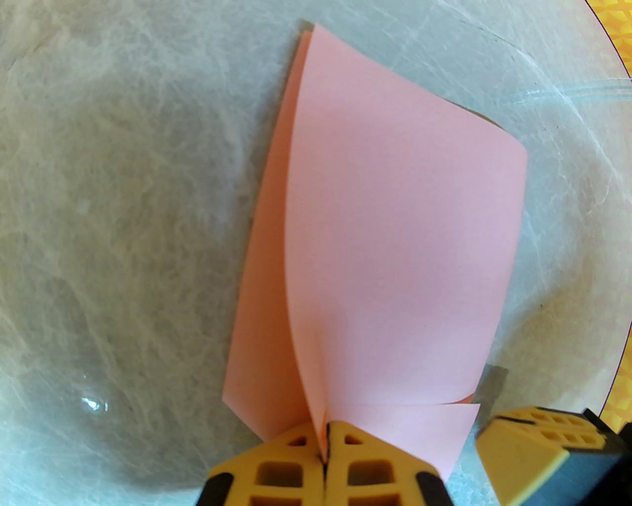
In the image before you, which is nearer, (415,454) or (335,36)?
(335,36)

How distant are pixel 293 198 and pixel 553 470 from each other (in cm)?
13.1

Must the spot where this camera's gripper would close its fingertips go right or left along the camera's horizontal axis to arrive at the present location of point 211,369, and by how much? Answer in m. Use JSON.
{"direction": "left", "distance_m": 0.020}

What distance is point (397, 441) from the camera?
10.6 centimetres

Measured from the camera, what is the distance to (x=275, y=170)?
74 mm

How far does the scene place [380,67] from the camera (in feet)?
0.260

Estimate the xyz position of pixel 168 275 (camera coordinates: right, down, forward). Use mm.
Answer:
(-32, 2, 69)

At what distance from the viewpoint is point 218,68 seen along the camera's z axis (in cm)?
6.4

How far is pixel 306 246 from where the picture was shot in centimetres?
8.0

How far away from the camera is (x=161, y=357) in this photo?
71 mm

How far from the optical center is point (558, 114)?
0.405 feet

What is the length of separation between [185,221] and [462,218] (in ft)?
0.268

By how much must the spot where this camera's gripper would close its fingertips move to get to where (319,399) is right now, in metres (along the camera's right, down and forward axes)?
(0.007, -0.008, -0.003)

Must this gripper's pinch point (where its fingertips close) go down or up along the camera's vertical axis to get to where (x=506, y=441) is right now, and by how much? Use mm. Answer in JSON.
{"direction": "down", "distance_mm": 23}

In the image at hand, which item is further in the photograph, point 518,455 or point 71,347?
point 518,455

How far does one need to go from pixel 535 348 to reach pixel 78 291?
0.634 feet

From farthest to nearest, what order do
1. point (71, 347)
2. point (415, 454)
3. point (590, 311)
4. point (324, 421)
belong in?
point (590, 311), point (415, 454), point (324, 421), point (71, 347)

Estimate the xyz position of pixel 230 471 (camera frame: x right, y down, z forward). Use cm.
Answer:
(-1.9, 4.6, 6.1)

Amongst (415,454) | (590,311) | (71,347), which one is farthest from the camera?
(590,311)

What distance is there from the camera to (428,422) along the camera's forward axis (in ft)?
0.364

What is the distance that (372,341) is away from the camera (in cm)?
9.2

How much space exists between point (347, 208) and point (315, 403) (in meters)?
0.054

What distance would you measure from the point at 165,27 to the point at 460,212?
10.0 centimetres

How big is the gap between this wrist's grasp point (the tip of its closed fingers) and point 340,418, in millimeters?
13

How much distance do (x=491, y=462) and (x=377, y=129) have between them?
0.417 ft

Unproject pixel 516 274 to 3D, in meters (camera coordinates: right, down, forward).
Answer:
(0.085, 0.004, 0.120)
